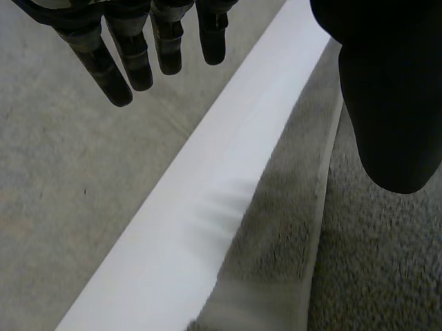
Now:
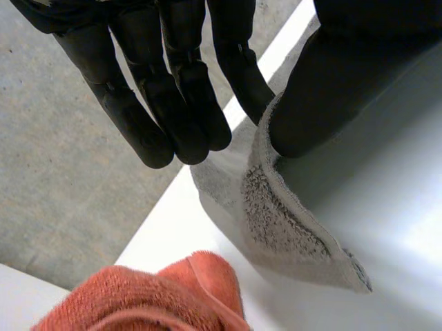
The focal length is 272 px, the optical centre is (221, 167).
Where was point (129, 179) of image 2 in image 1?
[55, 252]
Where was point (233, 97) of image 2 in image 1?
[185, 144]
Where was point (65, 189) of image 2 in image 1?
out of view
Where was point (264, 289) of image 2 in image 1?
out of view
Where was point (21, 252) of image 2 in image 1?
out of view
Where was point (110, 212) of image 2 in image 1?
[27, 296]
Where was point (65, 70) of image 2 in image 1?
out of view
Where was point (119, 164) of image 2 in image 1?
[40, 234]
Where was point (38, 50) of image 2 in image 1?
out of view
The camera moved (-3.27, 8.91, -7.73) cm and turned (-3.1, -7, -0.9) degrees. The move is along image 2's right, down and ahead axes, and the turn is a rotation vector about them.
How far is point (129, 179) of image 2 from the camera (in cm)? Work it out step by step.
Match in image 1: (55, 252)
Lens distortion: small
Corrected for the turn = (55, 252) rotated by (3.1, 7, 0.9) degrees = (99, 229)
Parallax in y = 229 − 179 = 50 px
Pixels from centre = 229 − 167 = 62 px
Depth = (focal length × move down − pixels from centre × move ahead) / parallax = (272 × 8.91 − 62 × (-7.73)) / 50 = (2423.52 − (-479.26)) / 50 = 2902.78 / 50 = 58.1 cm
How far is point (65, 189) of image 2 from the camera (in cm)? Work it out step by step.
Match in image 1: out of view, so can't triangulate
Depth by eye ≈ 52.2 cm
